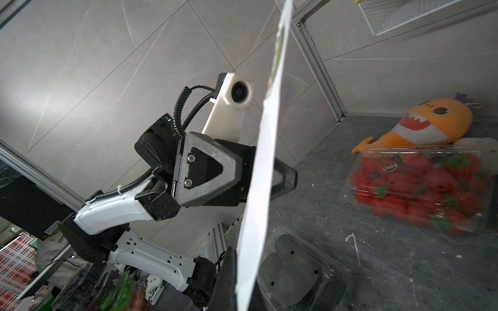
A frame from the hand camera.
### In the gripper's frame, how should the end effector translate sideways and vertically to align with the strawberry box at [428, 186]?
Right by 34.9 cm, down by 10.4 cm

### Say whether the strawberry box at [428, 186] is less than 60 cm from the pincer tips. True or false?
True

